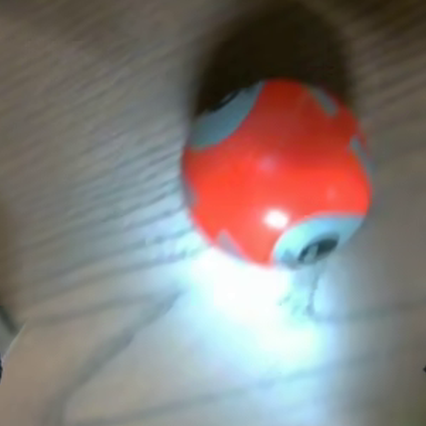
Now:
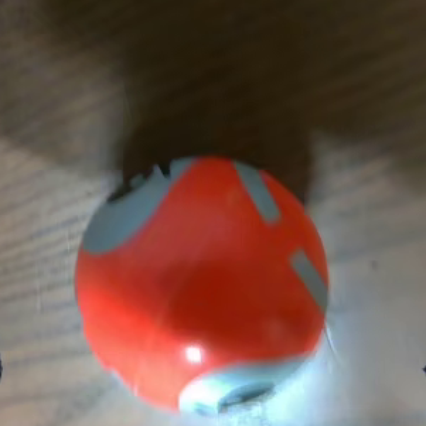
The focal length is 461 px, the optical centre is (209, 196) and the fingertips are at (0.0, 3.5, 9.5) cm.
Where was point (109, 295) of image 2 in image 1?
[215, 178]
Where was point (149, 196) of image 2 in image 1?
[241, 104]
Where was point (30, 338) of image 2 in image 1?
[116, 253]
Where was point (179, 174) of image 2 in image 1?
[258, 90]
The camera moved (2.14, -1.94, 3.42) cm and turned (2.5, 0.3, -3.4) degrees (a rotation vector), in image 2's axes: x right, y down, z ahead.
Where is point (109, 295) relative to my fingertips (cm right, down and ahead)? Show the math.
Same point in image 1: (215, 178)
Lens distortion: small
With the camera's turn undone = (215, 178) rotated by (-2.5, -0.3, 3.4) degrees = (213, 198)
Shift in x = 213 - 109 = 104 px
Pixels from centre = 213 - 209 = 4 px
Depth = (focal length * move right - pixels from centre * move ahead) / shift = (461 * 2.14 - 4 * 3.42) / 104 = (986.54 - 13.68) / 104 = 972.86 / 104 = 9.4 cm
Right of the camera = (x - centre x) * depth / focal length = (109 - 209) * 9.4 / 461 = -2.0 cm
Down from the camera = (y - centre y) * depth / focal length = (295 - 196) * 9.4 / 461 = 2.0 cm
From the fingertips = (right, down, depth) - fingertips = (-2.0, 2.0, 9.4) - (0.0, 3.5, 9.5) = (-2.0, -1.5, -0.1) cm
Between the fingers? maybe
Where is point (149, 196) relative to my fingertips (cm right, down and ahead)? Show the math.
Same point in image 1: (241, 104)
Lens distortion: small
With the camera's turn undone = (241, 104) rotated by (-2.5, -0.3, 3.4) degrees = (243, 127)
Shift in x = 243 - 149 = 94 px
Pixels from centre = 243 - 209 = 34 px
Depth = (focal length * move right - pixels from centre * move ahead) / shift = (461 * 2.14 - 34 * 3.42) / 94 = (986.54 - 116.28) / 94 = 870.26 / 94 = 9.3 cm
Right of the camera = (x - centre x) * depth / focal length = (149 - 209) * 9.3 / 461 = -1.2 cm
Down from the camera = (y - centre y) * depth / focal length = (196 - 196) * 9.3 / 461 = 0.0 cm
From the fingertips = (right, down, depth) - fingertips = (-1.2, 0.0, 9.3) - (0.0, 3.5, 9.5) = (-1.2, -3.5, -0.2) cm
Between the fingers? no
